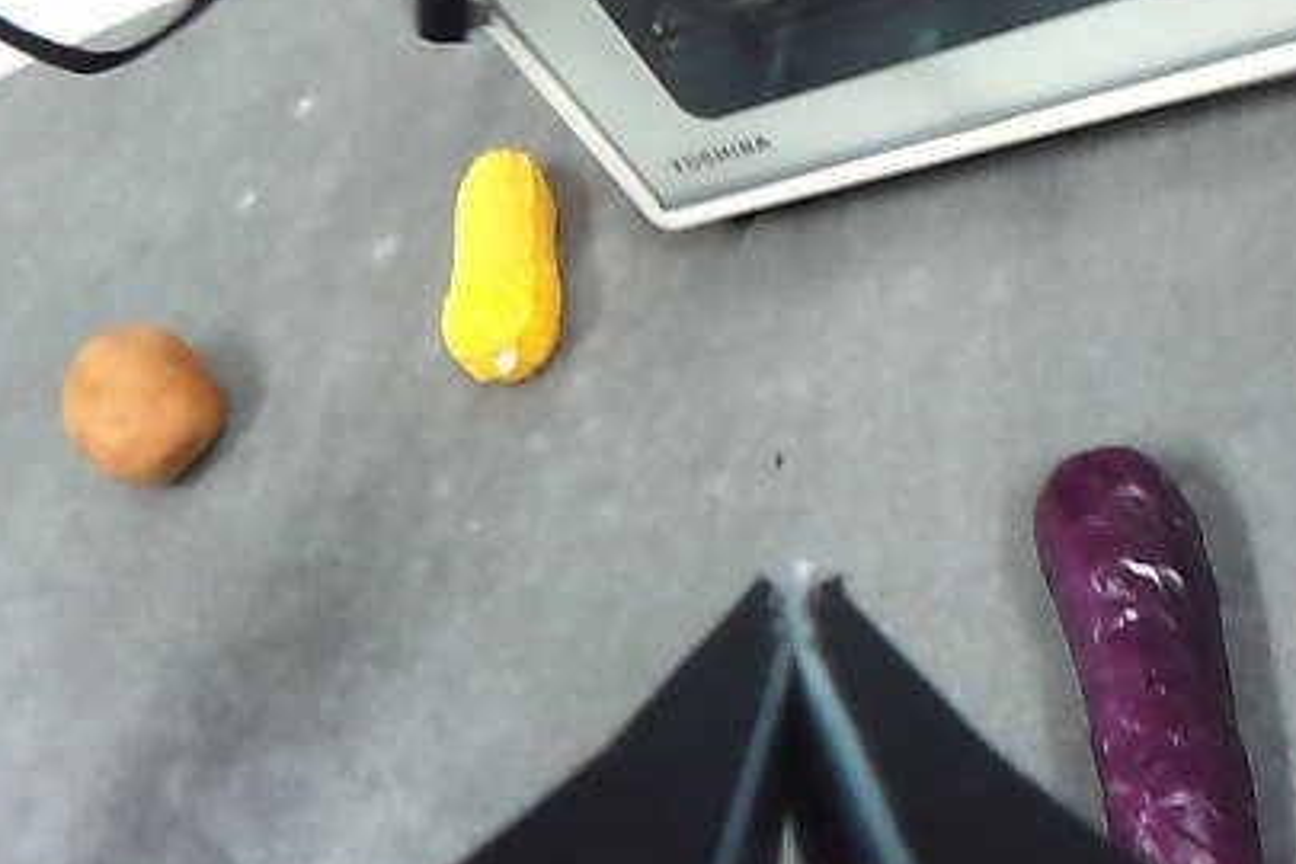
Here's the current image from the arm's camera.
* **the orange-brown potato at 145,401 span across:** 73 millimetres.
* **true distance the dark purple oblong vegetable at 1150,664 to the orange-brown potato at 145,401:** 459 millimetres.
